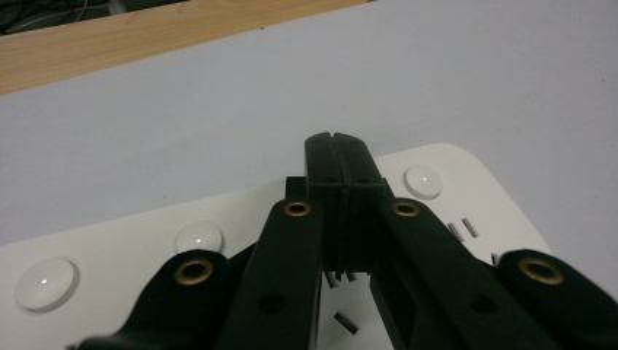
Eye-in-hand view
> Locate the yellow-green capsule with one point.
can't see any yellow-green capsule
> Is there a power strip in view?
yes
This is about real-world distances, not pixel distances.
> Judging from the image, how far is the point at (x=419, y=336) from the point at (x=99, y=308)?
around 84 millimeters
